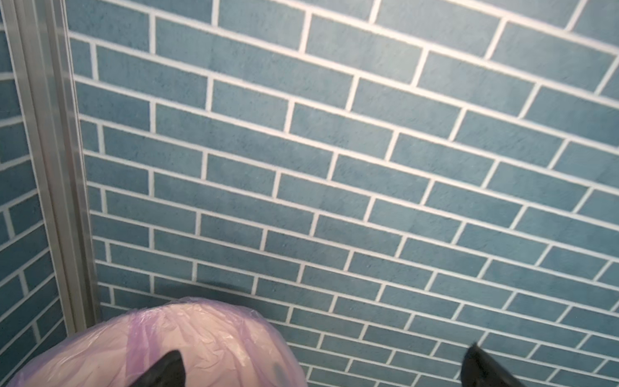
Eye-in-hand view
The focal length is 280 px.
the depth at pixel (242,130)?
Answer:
34.3 cm
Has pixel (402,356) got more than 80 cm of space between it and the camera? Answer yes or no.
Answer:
No
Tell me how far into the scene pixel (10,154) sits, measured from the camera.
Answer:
31.6 cm
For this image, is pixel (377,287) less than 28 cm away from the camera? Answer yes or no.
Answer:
No
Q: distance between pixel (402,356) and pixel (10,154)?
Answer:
59.0 cm
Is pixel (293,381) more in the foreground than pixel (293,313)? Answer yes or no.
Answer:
Yes
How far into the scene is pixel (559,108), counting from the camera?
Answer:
30.0 cm
